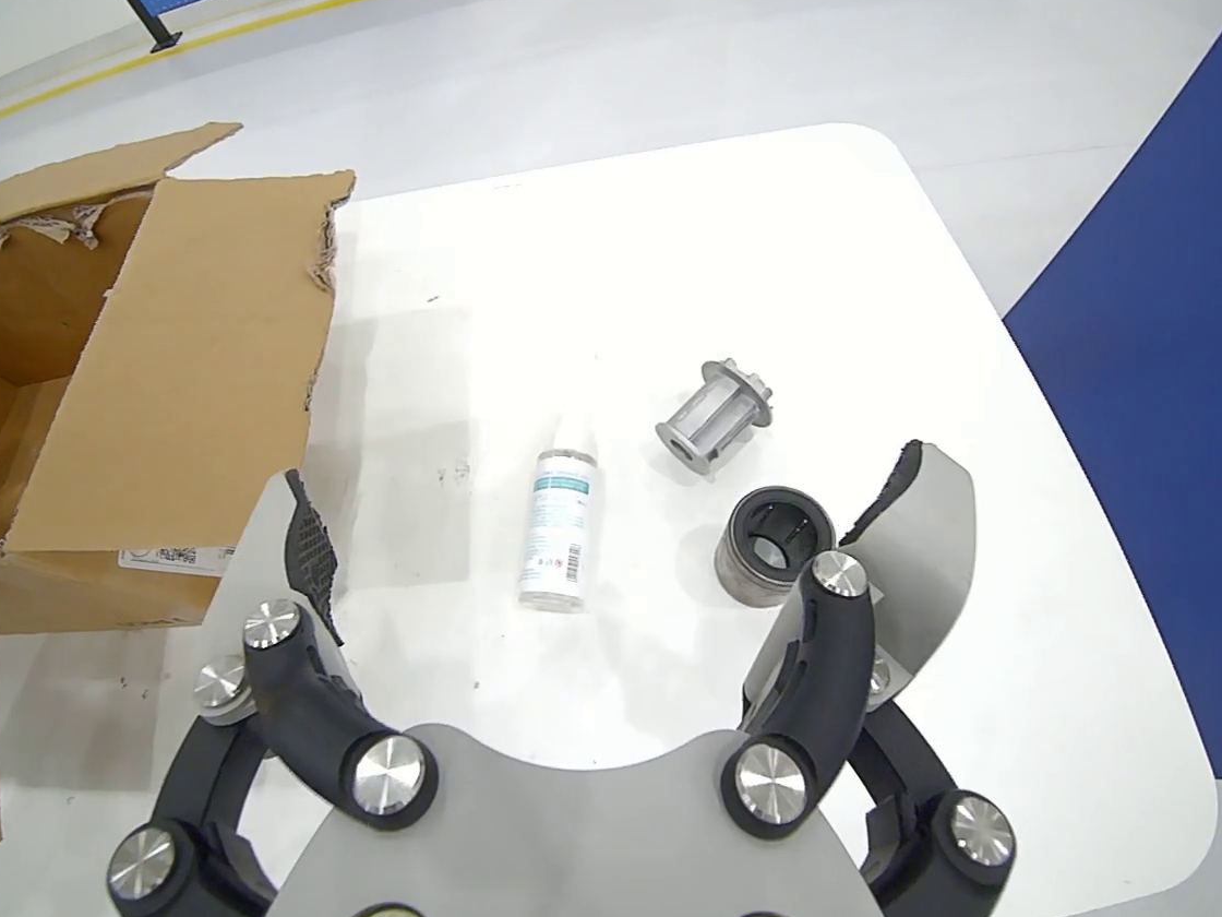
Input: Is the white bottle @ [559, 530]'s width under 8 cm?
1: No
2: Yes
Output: 2
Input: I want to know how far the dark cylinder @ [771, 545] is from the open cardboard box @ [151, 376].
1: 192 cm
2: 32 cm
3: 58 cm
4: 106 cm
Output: 2
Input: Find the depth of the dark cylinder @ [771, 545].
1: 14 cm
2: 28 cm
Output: 2
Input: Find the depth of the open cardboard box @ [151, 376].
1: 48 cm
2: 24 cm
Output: 2
